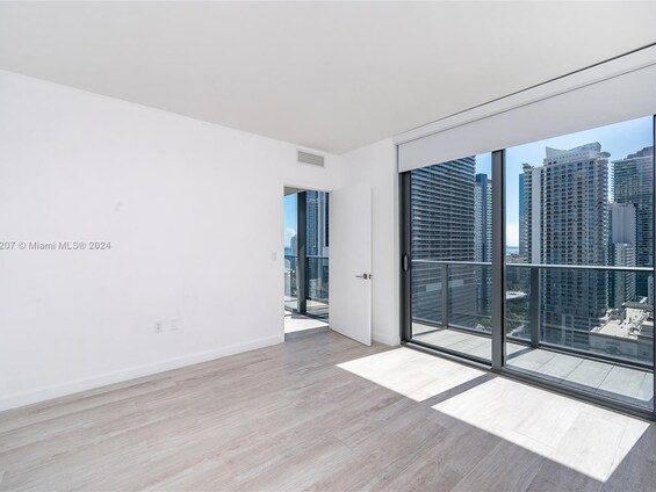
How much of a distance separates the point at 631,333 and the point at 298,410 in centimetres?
317

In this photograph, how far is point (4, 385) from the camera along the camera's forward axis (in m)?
2.50

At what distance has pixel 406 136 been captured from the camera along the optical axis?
12.6 ft

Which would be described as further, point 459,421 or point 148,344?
point 148,344

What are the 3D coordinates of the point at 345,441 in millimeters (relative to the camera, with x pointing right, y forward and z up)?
(117, 2064, -1304)

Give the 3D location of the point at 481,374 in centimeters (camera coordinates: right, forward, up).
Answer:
(153, 307, -128)

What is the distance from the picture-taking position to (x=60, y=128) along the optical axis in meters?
2.74

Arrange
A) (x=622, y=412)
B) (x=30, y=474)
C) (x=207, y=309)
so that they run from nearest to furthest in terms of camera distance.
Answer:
(x=30, y=474) < (x=622, y=412) < (x=207, y=309)

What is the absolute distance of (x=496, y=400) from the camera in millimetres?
2545

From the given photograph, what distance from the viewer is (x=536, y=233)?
340 centimetres

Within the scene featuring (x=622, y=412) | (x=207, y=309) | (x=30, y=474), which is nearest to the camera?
(x=30, y=474)

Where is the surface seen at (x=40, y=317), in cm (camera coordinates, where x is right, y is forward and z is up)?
(-242, 265, -60)

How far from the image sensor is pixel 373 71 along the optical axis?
2489mm

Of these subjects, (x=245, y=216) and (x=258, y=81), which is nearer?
(x=258, y=81)

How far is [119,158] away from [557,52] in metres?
3.81

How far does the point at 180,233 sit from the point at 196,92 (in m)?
1.43

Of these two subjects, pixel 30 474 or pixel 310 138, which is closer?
pixel 30 474

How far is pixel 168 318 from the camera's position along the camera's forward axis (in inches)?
130

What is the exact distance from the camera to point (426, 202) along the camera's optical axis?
4285mm

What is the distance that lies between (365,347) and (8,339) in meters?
3.41

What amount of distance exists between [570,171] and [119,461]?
4.39m

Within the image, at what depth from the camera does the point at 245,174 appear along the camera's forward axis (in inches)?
152

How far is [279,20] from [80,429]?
10.2 ft
